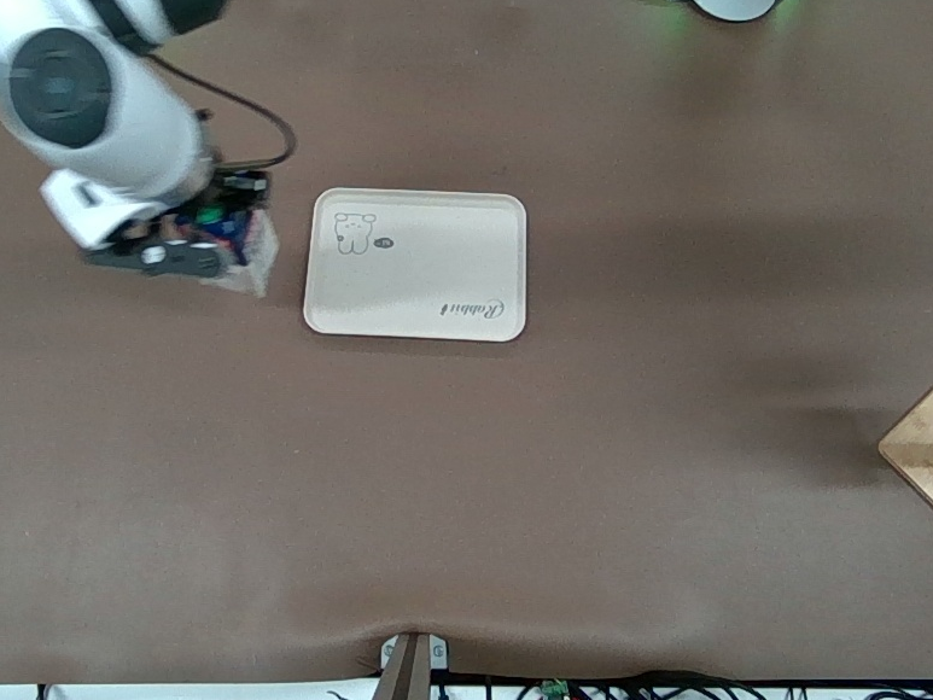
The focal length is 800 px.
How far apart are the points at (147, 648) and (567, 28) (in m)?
1.066
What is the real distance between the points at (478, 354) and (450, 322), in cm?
5.8
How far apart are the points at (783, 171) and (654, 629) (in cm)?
66.2
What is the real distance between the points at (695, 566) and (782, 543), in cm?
11.5
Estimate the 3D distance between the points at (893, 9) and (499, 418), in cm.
92.6
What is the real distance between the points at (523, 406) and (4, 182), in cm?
82.8
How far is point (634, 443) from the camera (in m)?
1.036
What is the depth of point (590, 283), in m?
1.113
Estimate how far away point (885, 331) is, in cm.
108.4
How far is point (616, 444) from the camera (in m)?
1.036
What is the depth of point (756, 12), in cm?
125.3
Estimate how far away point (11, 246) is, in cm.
115.5
